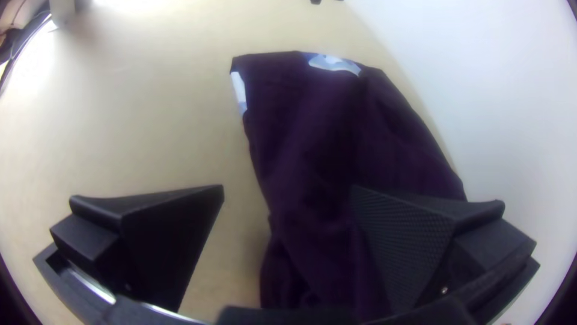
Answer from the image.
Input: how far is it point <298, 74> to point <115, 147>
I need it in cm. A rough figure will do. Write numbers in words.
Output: fifteen centimetres
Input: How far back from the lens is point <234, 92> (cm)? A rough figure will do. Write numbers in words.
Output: eighteen centimetres
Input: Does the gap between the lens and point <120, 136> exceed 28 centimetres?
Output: no
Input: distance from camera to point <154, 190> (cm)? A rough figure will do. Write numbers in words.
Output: eleven centimetres
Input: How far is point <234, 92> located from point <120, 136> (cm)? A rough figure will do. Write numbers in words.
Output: eleven centimetres
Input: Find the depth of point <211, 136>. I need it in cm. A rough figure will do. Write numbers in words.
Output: fifteen centimetres
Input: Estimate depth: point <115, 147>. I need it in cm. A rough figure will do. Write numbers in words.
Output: eleven centimetres
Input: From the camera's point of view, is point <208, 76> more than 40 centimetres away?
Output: no
